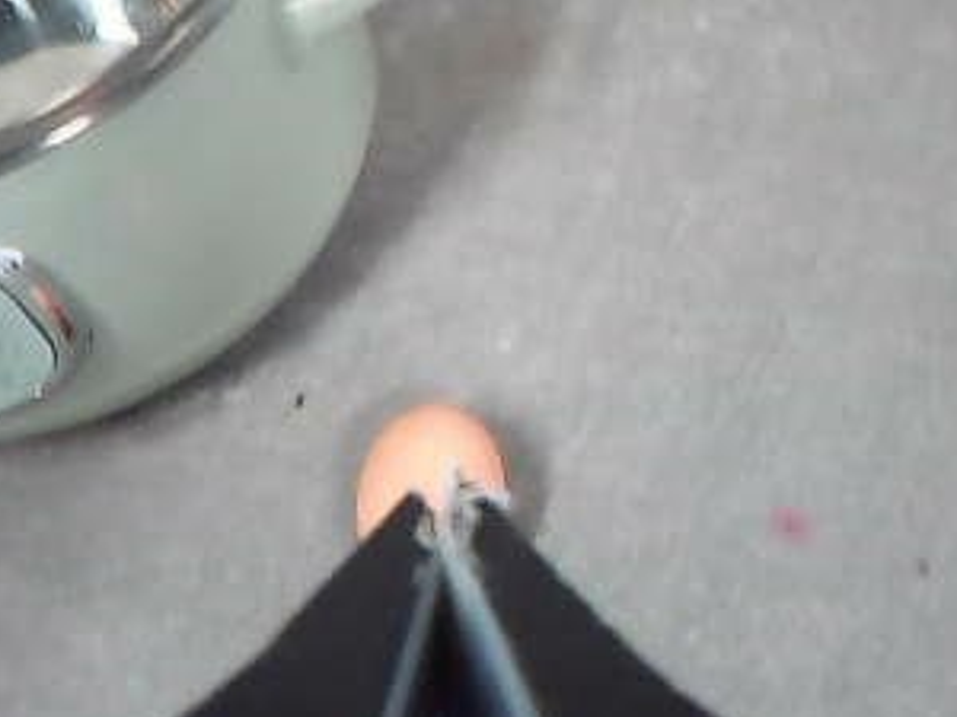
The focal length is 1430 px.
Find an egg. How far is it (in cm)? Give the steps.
Position in the image: (429, 444)
Endpoints: (357, 482), (493, 437)
Span in the image = √((493 − 357)² + (482 − 437)²) = 143 px
Real span ≈ 4.1 cm
Distance from the camera = focal length × real span ÷ span in the image = 1430 × 4.1 ÷ 143 = 41.0 cm
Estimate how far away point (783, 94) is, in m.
0.509
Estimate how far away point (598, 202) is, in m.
0.494
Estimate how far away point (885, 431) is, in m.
0.430
